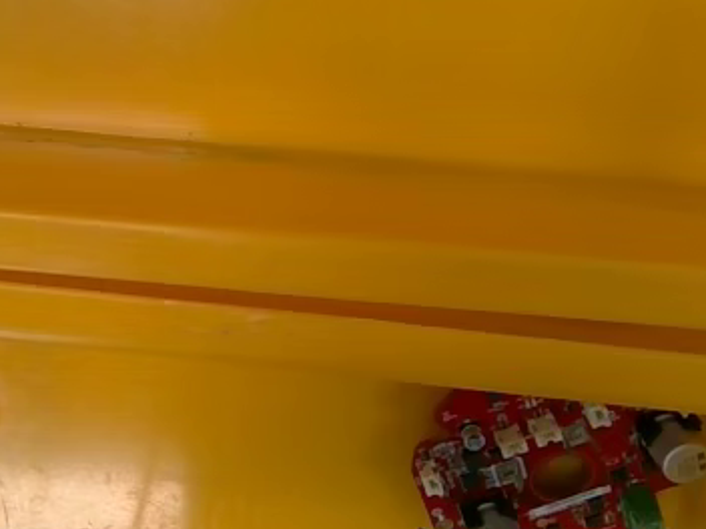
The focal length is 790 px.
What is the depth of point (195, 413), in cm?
26.6
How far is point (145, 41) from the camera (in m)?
0.233
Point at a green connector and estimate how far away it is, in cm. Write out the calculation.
Pixel: (640, 507)
Endpoints: (627, 526), (661, 515)
Size in pixels = sqrt((661 - 627)^2 + (526 - 515)^2) = 36 px
Actual size ≈ 1.1 cm
Distance = focal length * actual size / size in pixels = 790 * 1.1 / 36 = 24.1 cm
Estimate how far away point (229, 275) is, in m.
0.184
